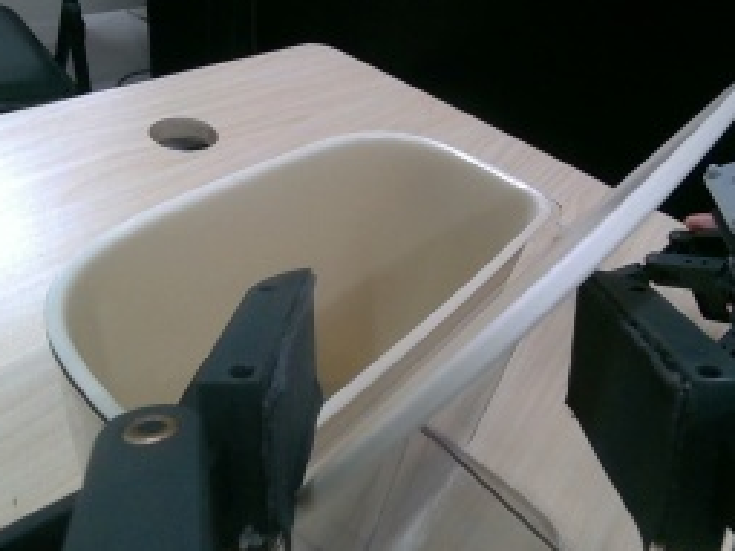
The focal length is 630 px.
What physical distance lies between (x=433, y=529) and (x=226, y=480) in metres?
0.211

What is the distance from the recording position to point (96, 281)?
151mm

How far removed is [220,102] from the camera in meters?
0.520

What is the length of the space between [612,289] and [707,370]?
0.93 inches

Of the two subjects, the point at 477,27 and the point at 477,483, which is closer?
the point at 477,483

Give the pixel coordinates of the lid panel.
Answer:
(638, 180)

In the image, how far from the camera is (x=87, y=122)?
0.456 m

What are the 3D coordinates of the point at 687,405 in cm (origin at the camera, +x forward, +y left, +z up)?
(7.0, -3.6, -1.5)

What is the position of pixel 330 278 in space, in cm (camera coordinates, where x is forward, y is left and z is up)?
(24.2, 1.4, -0.1)

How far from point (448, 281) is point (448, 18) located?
0.877 m

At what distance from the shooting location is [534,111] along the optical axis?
0.961 metres

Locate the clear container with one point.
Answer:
(451, 526)

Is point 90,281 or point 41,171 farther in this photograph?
point 41,171

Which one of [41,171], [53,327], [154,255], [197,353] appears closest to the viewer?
[53,327]

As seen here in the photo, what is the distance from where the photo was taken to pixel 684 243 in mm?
363

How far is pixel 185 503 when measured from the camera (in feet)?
0.186

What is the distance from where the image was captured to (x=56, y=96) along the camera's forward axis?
38.92 inches

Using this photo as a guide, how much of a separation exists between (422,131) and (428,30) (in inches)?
22.30

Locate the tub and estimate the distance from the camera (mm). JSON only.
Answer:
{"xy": [350, 249], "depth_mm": 240}

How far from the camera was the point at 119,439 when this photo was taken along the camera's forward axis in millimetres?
66
